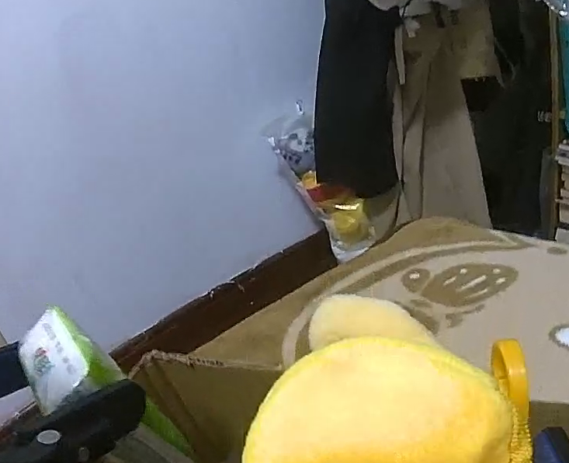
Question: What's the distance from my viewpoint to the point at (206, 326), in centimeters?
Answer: about 127.2 centimeters

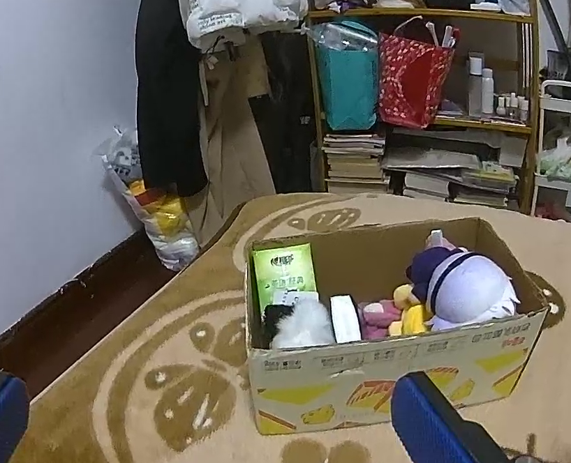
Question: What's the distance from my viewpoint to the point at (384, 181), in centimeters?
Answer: about 133.8 centimeters

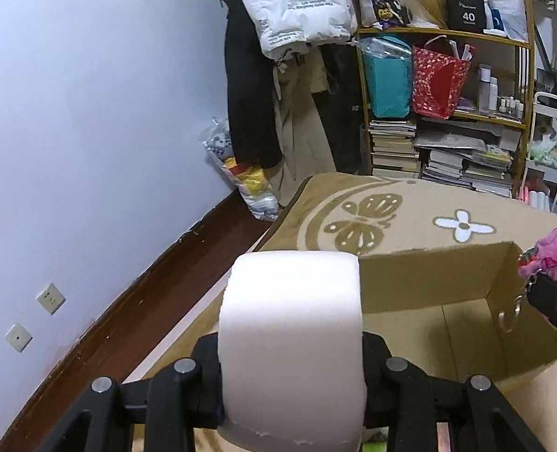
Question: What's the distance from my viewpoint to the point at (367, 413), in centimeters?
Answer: about 6.3 centimeters

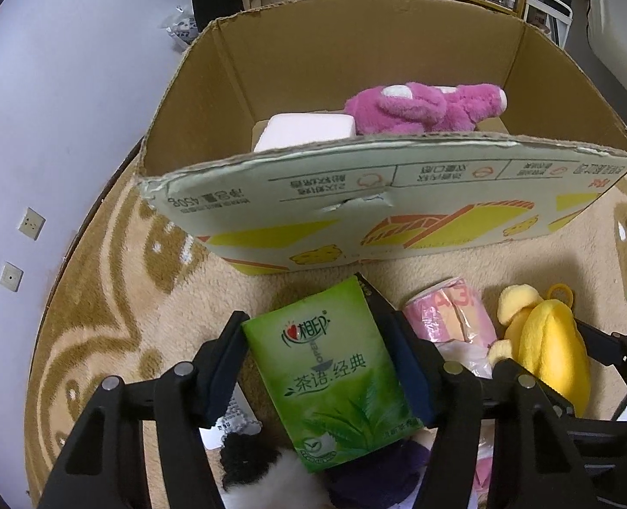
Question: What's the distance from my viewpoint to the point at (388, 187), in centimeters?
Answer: about 8.2 centimeters

